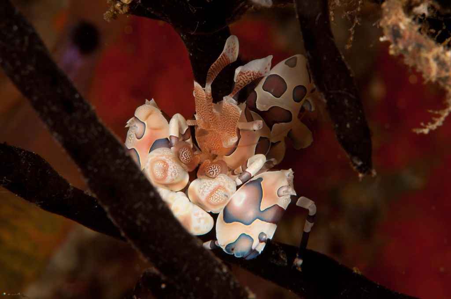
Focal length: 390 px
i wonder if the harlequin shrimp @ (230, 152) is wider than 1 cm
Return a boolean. True
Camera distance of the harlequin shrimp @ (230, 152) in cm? 5.8 cm.
